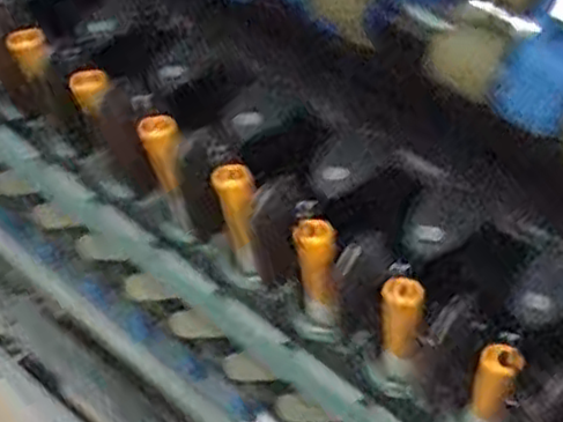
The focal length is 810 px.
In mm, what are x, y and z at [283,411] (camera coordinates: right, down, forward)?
(2, 185, 742)

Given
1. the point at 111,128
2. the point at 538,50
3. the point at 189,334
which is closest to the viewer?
the point at 538,50

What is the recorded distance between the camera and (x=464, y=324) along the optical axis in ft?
1.617

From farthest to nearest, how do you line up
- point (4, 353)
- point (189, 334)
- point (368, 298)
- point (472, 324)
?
point (4, 353) > point (189, 334) > point (368, 298) > point (472, 324)

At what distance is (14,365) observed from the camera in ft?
4.612

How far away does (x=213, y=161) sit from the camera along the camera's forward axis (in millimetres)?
531

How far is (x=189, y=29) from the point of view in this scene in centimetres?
53.4

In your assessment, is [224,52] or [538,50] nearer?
[538,50]

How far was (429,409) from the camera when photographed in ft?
1.767

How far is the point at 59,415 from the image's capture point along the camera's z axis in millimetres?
1405

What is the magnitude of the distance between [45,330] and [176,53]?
0.928 metres

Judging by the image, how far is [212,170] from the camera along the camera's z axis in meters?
0.532

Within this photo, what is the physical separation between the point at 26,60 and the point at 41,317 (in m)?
0.803

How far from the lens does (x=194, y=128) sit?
0.547 meters

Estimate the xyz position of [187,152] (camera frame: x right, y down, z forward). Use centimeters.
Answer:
(-6.3, -4.0, 55.5)

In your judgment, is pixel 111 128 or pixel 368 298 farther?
pixel 111 128

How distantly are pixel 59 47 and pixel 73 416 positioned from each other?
3.061ft

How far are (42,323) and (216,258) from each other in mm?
827

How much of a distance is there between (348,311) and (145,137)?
0.180 meters

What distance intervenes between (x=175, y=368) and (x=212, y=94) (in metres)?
0.406

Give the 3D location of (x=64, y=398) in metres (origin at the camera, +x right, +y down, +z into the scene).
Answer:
(-0.369, 0.319, 1.390)

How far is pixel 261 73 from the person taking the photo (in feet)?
1.681

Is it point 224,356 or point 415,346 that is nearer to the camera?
point 415,346
